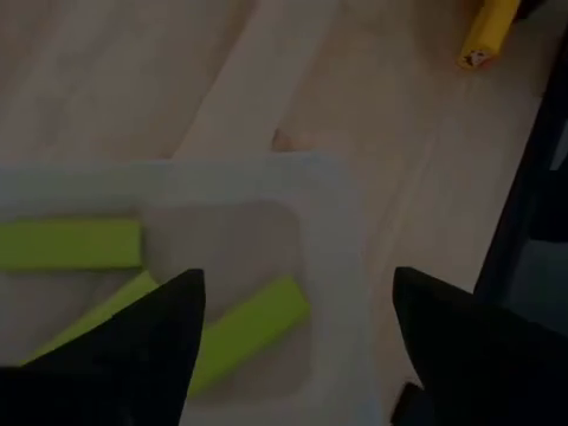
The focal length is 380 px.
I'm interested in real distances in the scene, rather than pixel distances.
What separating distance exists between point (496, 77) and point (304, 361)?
225 millimetres

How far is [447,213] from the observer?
24.5 cm

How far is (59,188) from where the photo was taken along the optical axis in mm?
205

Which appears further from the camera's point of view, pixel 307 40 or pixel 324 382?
pixel 307 40

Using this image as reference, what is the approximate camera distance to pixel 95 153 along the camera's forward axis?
21.1cm

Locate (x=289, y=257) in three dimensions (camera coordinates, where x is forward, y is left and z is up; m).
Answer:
(0.223, -0.003, -0.026)

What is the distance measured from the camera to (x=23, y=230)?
0.193m

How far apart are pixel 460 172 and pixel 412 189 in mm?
36

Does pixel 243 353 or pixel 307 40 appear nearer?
pixel 243 353

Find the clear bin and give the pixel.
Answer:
(334,238)

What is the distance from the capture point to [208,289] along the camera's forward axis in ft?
0.696

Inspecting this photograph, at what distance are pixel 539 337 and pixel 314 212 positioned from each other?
6.56 inches

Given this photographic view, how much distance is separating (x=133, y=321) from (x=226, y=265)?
146 millimetres

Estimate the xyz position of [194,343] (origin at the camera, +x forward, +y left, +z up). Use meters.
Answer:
(0.093, 0.022, -0.032)

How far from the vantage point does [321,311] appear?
0.728 feet

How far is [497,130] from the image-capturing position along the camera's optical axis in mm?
260

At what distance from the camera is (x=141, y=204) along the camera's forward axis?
0.212 m

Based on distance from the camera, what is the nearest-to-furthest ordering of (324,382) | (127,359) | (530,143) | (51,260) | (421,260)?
(127,359) → (51,260) → (324,382) → (421,260) → (530,143)
